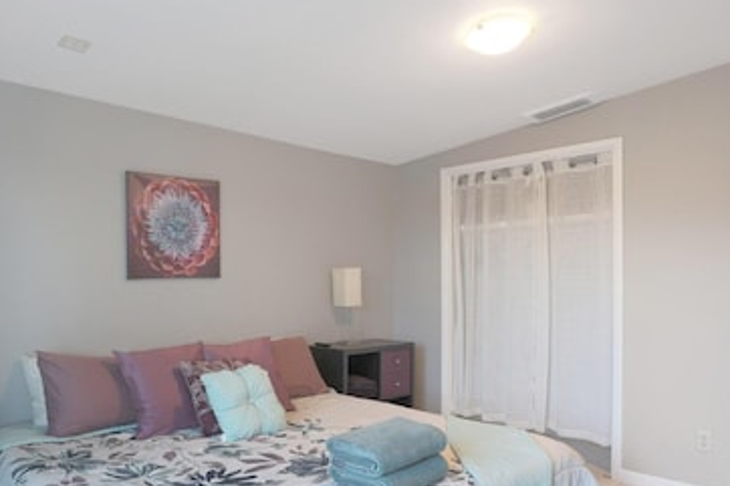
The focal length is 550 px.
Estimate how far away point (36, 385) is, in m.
2.691
